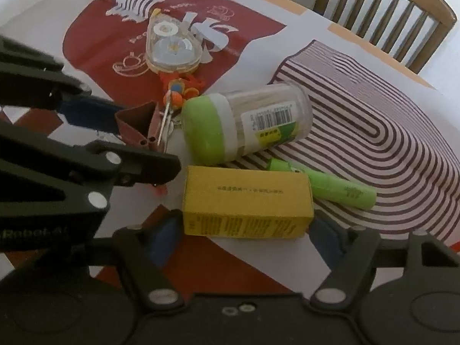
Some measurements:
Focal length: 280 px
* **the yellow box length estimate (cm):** 7
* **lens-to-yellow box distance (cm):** 15
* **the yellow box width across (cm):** 4
